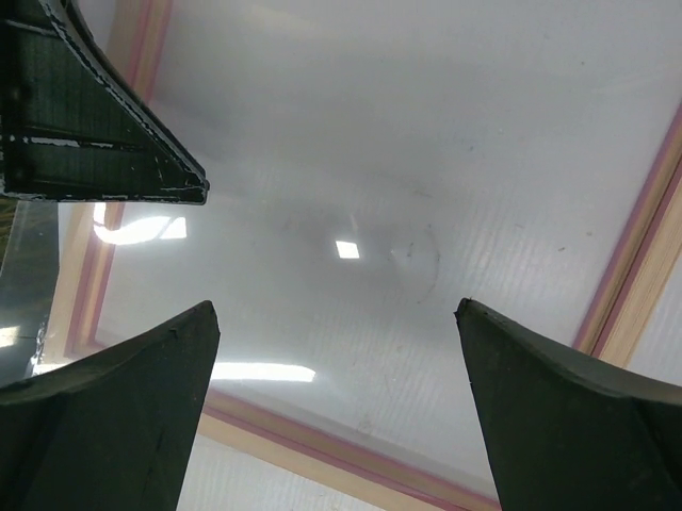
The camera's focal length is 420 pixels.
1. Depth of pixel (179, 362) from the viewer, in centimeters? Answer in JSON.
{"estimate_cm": 11.4}
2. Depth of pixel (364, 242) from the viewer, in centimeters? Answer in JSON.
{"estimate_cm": 25.3}
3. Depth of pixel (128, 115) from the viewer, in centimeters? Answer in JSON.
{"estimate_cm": 16.9}
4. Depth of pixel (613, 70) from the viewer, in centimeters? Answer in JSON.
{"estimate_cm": 22.0}
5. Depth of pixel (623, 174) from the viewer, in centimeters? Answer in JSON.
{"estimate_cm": 22.6}
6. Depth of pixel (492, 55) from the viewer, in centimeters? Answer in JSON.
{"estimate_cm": 22.8}
